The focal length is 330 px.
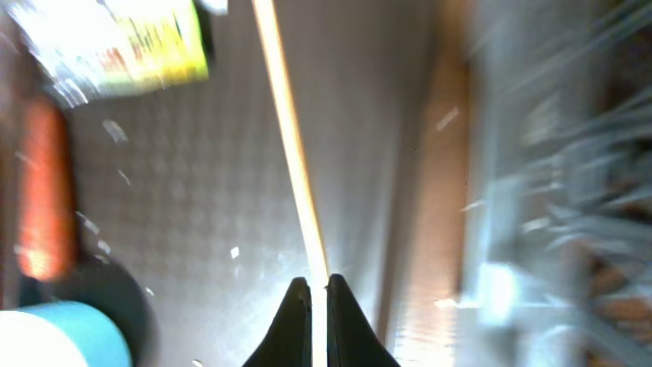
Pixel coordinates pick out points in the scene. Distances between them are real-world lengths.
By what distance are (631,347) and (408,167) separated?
0.542ft

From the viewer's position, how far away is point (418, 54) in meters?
0.214

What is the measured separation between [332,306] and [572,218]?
187 mm

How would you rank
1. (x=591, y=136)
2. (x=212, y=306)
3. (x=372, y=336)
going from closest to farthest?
(x=372, y=336), (x=591, y=136), (x=212, y=306)

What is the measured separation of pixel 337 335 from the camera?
0.066 metres

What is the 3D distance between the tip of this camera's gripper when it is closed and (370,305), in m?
0.141

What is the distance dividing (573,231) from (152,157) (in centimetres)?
28.8

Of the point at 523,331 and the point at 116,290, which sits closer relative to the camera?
the point at 523,331

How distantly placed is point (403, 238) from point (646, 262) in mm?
135

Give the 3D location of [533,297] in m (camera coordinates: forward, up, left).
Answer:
(0.202, -0.071, -0.129)

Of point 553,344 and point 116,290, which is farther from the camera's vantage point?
point 116,290

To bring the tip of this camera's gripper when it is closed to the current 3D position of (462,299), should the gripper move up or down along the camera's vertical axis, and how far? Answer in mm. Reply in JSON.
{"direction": "down", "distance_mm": 42}

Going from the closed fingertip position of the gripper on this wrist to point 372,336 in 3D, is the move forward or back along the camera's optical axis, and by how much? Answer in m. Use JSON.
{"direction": "back", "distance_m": 0.032}

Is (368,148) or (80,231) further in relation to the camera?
(80,231)

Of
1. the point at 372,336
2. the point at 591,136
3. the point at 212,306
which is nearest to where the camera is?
the point at 372,336

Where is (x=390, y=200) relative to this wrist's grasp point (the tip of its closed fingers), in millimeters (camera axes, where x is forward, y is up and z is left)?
(125, 23, -45)

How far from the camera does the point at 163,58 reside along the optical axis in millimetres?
238

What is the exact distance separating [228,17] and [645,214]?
0.957 ft

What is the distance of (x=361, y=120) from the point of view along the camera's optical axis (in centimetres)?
22.2

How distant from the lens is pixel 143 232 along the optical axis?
0.832ft

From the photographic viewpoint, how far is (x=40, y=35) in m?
0.243

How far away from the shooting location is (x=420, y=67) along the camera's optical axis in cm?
21.4

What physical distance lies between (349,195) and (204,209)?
0.108m

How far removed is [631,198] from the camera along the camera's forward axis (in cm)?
18.9

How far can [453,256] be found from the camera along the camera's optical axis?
0.704ft

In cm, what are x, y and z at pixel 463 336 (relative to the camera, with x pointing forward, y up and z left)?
(21.4, -10.1, -9.1)

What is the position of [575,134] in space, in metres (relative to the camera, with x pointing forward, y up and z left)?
(0.193, 0.028, -0.149)
